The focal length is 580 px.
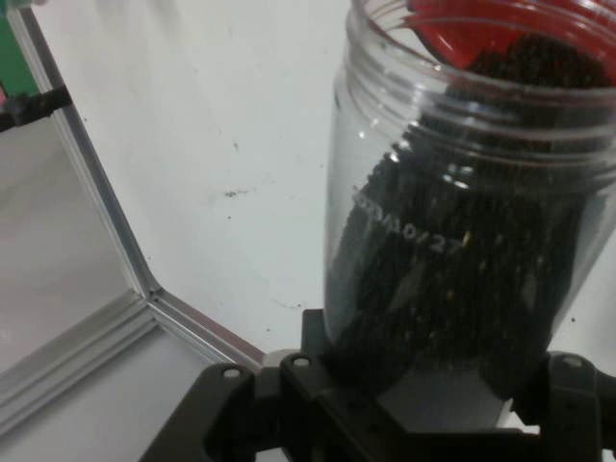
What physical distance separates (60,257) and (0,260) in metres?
0.159

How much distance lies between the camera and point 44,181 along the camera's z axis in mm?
1770

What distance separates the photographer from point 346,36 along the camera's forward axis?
0.307 meters

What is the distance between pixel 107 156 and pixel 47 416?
47.4 centimetres

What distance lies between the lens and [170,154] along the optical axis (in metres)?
0.547

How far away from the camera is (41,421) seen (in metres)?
0.901

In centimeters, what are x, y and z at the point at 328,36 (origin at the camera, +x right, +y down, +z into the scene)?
(1.1, -10.6, 31.9)

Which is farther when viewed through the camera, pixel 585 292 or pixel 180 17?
pixel 180 17

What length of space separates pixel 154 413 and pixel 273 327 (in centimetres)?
39.4

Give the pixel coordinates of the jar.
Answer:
(462,222)

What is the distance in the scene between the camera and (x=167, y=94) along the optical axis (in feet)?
1.609

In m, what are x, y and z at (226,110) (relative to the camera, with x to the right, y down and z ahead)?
(-0.061, -0.090, 0.435)

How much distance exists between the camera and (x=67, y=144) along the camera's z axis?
0.905 metres

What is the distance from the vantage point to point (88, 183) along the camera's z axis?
93.2 centimetres

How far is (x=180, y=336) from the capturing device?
979 millimetres

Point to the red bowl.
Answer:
(480,29)

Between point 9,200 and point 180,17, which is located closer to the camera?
point 180,17

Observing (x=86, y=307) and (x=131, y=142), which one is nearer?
(x=131, y=142)

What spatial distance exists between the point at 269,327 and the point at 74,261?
895 mm
